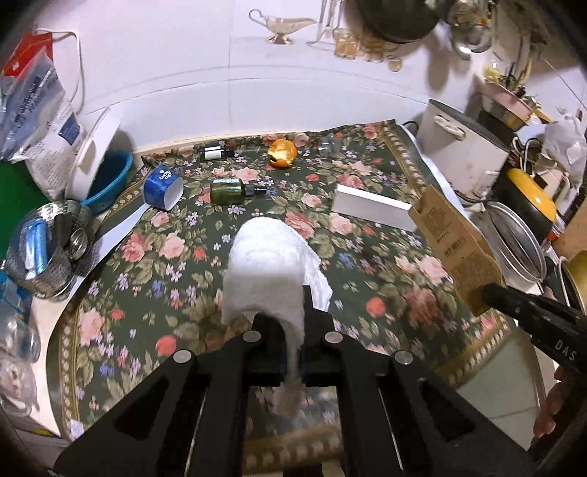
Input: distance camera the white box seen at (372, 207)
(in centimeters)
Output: From the lens, the white box seen at (372, 207) is about 32.8 cm away.
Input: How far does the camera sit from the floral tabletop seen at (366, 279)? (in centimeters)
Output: The depth of the floral tabletop seen at (366, 279) is 28.4 cm.
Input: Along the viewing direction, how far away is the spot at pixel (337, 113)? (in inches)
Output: From the lens, the spot at pixel (337, 113) is about 17.8 in away.
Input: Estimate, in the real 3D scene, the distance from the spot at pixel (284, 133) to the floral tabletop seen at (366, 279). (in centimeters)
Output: The actual distance between the spot at pixel (284, 133) and the floral tabletop seen at (366, 279) is close to 34.2 cm.
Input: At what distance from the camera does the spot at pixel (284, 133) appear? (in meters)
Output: From where the picture was taken, the spot at pixel (284, 133) is about 0.449 m away.
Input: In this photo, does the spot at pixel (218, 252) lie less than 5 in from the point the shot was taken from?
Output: No.
